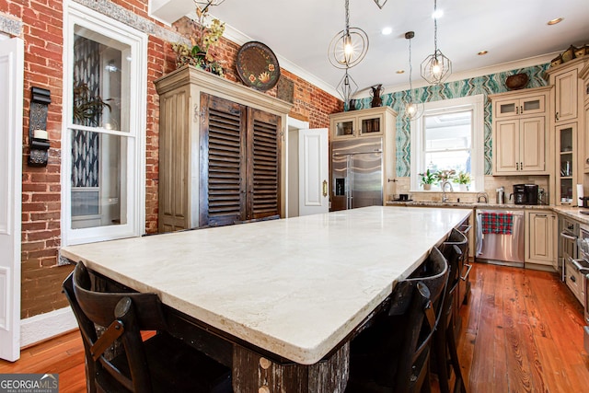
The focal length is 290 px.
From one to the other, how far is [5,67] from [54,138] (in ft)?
1.65

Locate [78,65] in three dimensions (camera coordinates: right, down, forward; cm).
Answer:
(-179, -108, 241)

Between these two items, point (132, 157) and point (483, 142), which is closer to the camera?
point (132, 157)

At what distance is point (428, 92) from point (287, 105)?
118 inches

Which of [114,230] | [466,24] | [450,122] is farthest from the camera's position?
[450,122]

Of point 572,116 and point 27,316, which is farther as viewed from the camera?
point 572,116

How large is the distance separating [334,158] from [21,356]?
15.6ft

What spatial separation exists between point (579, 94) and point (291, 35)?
143 inches

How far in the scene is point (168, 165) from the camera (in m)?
2.78

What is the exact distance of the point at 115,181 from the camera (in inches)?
106

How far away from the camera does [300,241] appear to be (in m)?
1.25

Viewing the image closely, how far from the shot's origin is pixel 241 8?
3123 millimetres

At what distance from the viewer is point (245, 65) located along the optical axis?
145 inches

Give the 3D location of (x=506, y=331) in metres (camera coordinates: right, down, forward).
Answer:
(1.67, 1.06, 2.29)

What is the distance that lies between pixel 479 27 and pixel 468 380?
3.74 metres

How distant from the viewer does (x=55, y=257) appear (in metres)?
2.21

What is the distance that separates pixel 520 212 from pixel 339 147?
294cm

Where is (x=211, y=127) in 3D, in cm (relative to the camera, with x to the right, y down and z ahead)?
(-80, -67, 281)

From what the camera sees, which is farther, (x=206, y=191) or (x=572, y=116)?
(x=572, y=116)

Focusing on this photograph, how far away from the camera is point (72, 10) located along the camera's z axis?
227 cm

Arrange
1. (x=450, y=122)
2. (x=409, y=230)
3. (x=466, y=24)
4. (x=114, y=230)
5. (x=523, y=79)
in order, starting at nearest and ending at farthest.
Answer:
(x=409, y=230), (x=114, y=230), (x=466, y=24), (x=523, y=79), (x=450, y=122)

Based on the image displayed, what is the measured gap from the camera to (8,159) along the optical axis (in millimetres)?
1880

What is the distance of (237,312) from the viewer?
0.53 m
